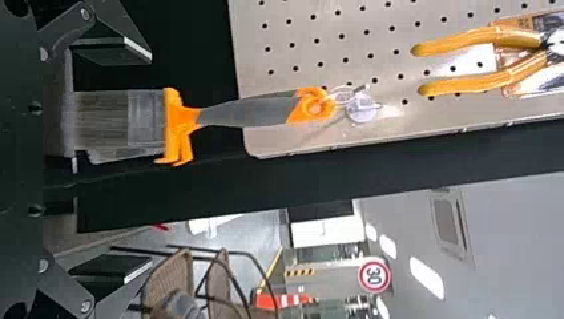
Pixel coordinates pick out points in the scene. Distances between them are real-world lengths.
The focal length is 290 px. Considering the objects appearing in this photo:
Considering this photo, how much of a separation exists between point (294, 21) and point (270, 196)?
0.21 meters

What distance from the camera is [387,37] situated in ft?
1.08

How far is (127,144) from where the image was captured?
0.25 metres

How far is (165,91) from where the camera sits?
0.809 feet

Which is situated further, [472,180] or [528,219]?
[528,219]

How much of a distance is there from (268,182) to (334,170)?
84 millimetres

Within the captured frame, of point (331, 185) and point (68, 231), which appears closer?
point (331, 185)

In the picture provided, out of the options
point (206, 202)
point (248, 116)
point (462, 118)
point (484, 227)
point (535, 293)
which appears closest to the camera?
point (248, 116)

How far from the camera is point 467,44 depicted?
23.7cm

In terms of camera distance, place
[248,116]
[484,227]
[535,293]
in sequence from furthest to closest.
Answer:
[484,227] → [535,293] → [248,116]

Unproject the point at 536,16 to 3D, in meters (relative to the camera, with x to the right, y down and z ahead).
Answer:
(0.205, -0.116, 0.236)

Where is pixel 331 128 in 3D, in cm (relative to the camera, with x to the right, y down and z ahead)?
(5.1, -3.4, 32.8)

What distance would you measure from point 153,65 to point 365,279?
186.07 inches

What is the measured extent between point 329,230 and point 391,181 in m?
4.80

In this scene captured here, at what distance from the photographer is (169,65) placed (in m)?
0.39

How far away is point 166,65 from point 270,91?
6.33 inches

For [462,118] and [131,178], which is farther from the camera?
[131,178]

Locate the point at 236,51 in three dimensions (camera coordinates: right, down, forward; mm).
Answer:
(-60, -128, 345)

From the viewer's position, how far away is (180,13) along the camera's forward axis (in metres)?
0.39

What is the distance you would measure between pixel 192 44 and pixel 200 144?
5.44 inches

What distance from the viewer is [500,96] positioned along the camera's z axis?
314 mm

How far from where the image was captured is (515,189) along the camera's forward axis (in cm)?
225.0

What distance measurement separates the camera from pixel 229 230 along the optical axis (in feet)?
10.09
